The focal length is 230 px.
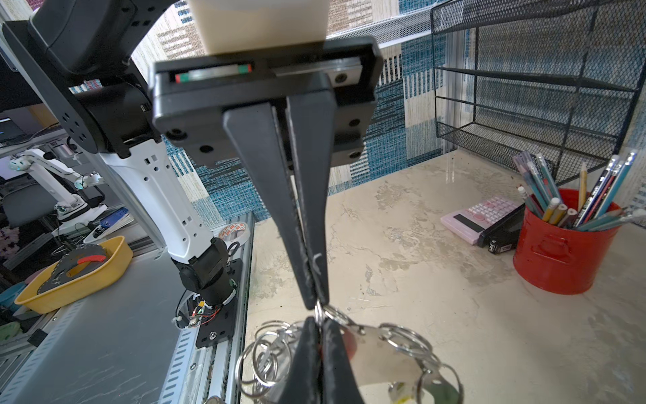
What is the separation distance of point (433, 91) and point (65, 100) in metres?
0.818

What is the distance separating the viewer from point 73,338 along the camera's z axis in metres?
0.524

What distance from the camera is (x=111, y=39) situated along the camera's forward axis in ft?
0.679

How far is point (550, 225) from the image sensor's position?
297mm

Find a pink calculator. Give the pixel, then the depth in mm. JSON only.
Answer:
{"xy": [478, 216], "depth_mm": 472}

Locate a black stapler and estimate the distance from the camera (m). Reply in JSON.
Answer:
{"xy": [503, 234], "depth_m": 0.409}

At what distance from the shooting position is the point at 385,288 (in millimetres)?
420

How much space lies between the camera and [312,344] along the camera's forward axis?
0.250ft

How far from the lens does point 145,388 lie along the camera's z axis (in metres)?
0.390

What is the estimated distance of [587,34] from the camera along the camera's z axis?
1.320ft

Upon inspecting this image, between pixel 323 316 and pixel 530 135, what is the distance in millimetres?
692

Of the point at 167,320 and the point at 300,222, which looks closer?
the point at 300,222

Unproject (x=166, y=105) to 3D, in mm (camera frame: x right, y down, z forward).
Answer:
(-60, -34, 89)

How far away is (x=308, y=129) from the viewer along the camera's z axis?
9.3 cm

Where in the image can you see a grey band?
(373, 349)

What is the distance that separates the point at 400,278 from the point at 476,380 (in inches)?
6.57

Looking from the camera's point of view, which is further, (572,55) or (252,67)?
(572,55)

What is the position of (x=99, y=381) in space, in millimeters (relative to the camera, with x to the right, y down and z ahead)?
(-410, 318, 421)

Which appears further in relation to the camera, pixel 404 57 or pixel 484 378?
pixel 404 57

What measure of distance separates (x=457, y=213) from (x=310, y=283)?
50.8 cm
